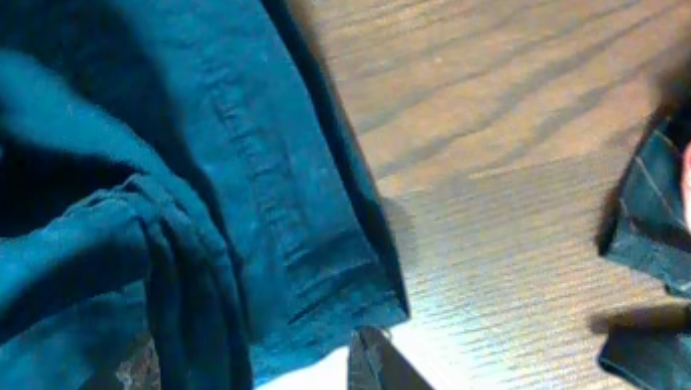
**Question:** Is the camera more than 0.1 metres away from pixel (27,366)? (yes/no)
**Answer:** yes

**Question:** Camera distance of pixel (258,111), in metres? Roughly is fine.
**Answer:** 0.28 metres

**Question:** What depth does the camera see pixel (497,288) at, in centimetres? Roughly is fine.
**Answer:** 35 centimetres

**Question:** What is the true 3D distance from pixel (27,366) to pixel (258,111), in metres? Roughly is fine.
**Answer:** 0.15 metres

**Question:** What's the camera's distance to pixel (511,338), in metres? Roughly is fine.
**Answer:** 0.36 metres

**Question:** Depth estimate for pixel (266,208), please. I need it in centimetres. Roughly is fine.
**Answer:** 30 centimetres

